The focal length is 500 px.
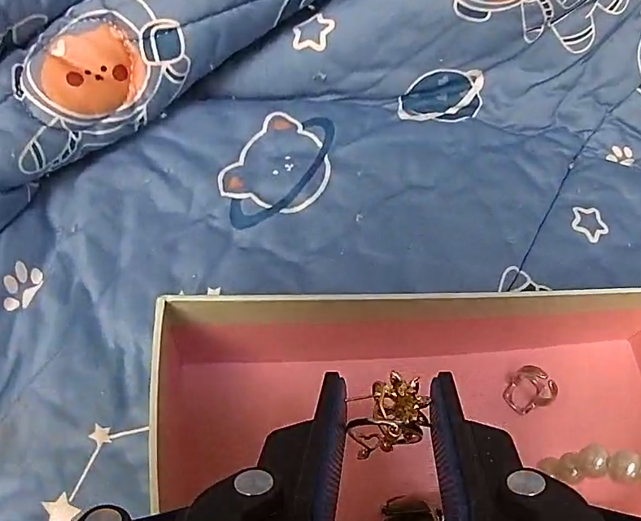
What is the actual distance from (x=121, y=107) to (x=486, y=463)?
0.184m

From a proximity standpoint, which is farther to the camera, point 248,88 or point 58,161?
point 248,88

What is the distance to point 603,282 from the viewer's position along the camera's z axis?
0.698ft

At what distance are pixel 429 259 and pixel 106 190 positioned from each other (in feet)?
0.453

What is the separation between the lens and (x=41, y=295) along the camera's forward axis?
16.5 cm

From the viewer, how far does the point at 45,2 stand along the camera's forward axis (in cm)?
16.5

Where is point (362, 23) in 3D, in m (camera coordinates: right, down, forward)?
(0.018, -0.115, 0.223)

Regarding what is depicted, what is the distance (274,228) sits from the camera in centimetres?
20.1

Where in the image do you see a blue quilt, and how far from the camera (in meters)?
(387,99), 0.257 meters

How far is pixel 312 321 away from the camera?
0.148 meters

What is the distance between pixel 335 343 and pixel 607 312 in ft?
0.339

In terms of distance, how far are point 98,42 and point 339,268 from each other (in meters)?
0.136

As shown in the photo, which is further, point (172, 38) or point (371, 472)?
point (172, 38)

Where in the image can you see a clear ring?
(529, 388)

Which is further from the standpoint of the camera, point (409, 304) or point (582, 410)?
point (582, 410)

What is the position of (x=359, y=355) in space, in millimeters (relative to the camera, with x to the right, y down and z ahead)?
(14, 33, 174)

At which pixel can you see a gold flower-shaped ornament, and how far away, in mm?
(397, 417), 166 mm

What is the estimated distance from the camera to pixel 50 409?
14.6 cm

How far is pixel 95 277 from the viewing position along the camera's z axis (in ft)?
0.570

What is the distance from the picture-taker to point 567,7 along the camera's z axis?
0.217m

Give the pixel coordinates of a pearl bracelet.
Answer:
(623, 466)
